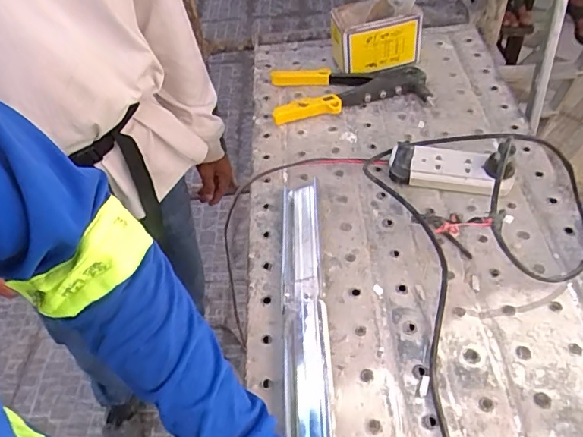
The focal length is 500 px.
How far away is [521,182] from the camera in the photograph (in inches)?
26.79

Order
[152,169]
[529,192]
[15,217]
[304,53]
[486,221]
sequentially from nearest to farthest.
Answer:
[15,217] < [486,221] < [529,192] < [152,169] < [304,53]

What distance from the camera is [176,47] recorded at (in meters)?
0.790

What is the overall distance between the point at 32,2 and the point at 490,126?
63.5 cm

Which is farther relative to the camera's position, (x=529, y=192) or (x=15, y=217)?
(x=529, y=192)

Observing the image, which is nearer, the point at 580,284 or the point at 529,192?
the point at 580,284

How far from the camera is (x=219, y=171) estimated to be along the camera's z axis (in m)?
0.945

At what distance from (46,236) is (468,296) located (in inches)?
17.17

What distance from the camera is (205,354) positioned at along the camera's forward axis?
0.395 metres

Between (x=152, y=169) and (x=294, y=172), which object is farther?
(x=152, y=169)

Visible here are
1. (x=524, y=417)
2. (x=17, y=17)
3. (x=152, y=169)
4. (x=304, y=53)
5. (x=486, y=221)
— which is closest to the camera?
(x=524, y=417)

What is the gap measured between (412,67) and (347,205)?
297 mm

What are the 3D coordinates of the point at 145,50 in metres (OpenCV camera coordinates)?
(-0.208, -0.239, 0.713)

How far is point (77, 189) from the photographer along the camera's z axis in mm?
332

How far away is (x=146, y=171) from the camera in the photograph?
0.811 m

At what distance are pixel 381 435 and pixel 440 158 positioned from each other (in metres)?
0.365

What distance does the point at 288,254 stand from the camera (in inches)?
24.42

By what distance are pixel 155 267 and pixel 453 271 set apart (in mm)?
348

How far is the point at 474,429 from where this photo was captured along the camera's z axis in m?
0.465

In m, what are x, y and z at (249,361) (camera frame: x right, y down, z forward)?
(-0.045, 0.152, 0.532)

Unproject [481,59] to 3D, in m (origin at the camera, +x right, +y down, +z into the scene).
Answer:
(0.326, -0.273, 0.860)

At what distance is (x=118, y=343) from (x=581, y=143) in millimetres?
2197

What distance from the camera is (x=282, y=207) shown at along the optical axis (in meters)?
0.670
